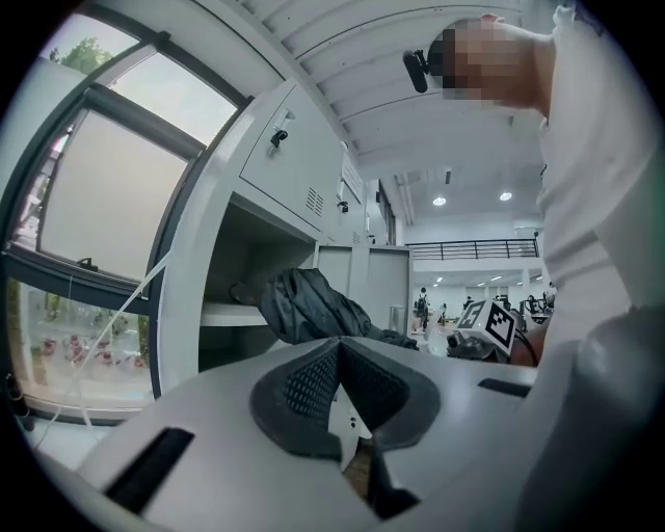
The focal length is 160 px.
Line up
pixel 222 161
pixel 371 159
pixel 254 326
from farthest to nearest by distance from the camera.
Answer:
pixel 371 159 > pixel 254 326 > pixel 222 161

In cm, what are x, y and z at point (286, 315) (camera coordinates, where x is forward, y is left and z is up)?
(15.5, 5.0, -5.4)

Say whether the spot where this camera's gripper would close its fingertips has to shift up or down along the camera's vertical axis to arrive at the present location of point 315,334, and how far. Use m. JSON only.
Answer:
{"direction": "down", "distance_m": 0.021}

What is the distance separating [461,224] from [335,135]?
287.82 inches

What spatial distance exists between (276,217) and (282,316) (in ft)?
0.784

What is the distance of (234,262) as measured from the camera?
1.952 ft

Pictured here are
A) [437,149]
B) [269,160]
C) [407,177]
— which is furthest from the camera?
[407,177]

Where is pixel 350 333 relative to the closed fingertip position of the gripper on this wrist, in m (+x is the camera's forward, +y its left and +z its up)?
(0.061, -0.011, -0.026)

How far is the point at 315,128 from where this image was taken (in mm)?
430

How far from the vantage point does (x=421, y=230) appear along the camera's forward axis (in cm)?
633.7

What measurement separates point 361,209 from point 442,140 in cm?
155.4

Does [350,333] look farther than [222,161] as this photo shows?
No

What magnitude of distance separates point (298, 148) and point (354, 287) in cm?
41.0

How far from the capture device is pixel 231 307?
15.95 inches

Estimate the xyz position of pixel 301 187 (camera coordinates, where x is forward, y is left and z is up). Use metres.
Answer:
(0.385, 0.085, 0.202)

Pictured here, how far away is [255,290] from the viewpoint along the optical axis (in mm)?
568

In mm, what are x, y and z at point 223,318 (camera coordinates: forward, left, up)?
(253, 209, -104)

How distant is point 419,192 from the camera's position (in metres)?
5.128

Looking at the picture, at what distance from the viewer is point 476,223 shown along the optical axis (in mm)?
5084

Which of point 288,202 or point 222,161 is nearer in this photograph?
point 222,161

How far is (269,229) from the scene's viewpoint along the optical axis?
0.378 metres

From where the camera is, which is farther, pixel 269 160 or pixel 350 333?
pixel 269 160

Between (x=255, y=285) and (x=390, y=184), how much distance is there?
533.4 cm

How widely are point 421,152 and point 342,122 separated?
0.910 meters

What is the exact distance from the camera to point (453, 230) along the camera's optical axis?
5.589 meters

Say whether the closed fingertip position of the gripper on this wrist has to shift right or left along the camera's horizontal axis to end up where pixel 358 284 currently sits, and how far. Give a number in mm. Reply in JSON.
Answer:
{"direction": "right", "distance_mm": 56}

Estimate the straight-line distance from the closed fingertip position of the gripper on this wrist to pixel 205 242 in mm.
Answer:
235
